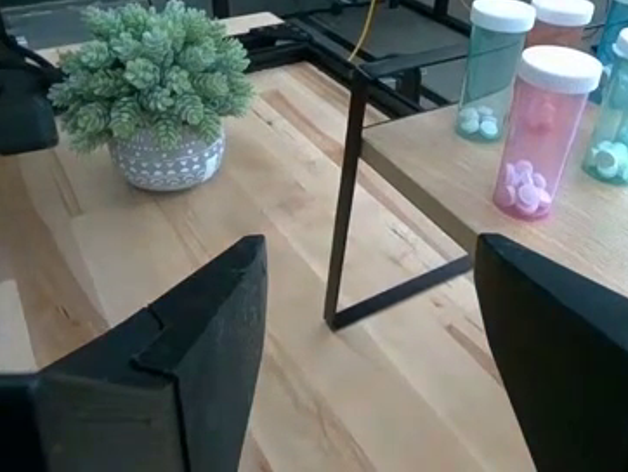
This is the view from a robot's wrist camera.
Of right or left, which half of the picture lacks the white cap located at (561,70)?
left
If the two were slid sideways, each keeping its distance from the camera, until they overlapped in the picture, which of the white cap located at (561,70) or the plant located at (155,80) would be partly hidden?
the plant
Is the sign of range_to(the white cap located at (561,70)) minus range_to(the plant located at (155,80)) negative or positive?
negative
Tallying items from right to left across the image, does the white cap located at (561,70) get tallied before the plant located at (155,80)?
yes
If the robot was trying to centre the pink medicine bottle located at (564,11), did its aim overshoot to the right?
no
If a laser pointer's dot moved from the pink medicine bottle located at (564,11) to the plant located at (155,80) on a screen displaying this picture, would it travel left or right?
left
